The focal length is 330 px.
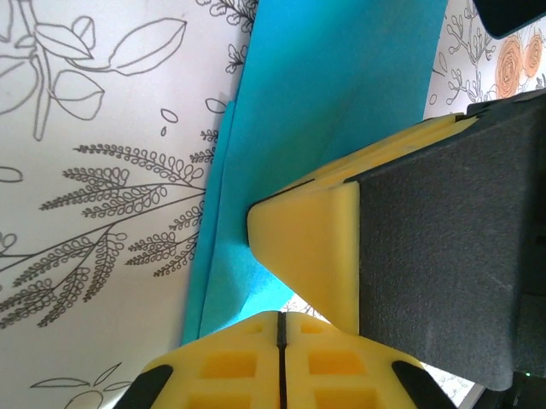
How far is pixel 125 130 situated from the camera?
0.074 metres

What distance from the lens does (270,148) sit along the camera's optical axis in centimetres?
9.9

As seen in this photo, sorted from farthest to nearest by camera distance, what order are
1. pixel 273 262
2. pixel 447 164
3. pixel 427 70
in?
pixel 427 70 > pixel 273 262 > pixel 447 164

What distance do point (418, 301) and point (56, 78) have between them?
0.282ft

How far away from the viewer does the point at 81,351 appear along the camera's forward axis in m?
0.078

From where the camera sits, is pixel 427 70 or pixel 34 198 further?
pixel 427 70

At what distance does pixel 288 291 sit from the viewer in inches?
4.59

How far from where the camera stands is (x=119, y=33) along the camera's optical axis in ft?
0.228

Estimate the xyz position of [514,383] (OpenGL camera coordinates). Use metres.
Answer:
(0.237, -0.177, -0.326)

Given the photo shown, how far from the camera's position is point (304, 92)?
0.103 meters

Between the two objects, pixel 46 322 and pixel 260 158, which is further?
pixel 260 158

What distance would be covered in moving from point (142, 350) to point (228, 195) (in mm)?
47

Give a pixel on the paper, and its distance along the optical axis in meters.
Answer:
(333, 95), 0.111 meters

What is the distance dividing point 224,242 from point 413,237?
5.1 centimetres

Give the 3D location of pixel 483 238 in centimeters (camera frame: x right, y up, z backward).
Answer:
(4.1, -0.7, -6.5)

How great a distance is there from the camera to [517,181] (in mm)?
62

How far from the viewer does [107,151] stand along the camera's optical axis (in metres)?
0.073

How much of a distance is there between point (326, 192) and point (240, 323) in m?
0.039
